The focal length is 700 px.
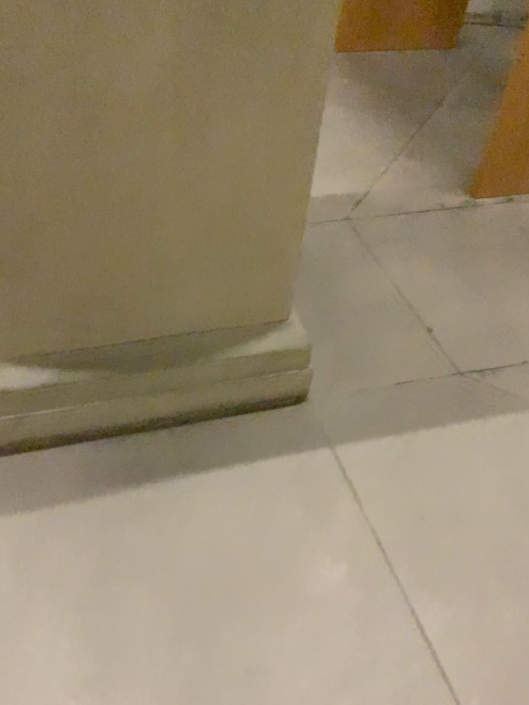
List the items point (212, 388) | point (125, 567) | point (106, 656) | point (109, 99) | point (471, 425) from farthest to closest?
point (471, 425)
point (212, 388)
point (125, 567)
point (106, 656)
point (109, 99)

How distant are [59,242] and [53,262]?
0.17ft

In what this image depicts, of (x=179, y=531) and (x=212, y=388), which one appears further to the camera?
(x=212, y=388)

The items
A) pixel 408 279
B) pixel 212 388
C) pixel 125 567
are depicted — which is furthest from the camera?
pixel 408 279

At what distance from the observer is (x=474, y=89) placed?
3.72 metres

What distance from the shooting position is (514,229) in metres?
2.72

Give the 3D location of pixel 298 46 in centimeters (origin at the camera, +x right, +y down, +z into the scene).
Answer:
(6, -57, 132)

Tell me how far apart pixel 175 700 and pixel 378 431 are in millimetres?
855

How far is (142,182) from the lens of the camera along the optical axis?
4.61 ft

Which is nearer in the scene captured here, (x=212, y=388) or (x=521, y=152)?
(x=212, y=388)

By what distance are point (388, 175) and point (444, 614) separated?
1940 millimetres

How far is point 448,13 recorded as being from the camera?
3991 millimetres

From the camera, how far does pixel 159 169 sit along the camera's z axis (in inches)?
55.0

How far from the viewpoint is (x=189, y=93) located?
131cm

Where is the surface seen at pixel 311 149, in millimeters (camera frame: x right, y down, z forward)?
(100, -428, 1483)

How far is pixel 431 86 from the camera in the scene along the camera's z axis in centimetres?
371

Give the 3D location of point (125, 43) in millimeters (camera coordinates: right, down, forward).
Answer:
(-239, -534, 1207)

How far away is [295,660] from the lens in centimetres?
140

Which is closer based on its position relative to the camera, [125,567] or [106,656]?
[106,656]

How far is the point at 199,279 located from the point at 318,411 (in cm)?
53

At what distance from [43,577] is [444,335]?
136 cm

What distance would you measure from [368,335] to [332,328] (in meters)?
0.11

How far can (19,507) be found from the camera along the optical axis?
159 cm
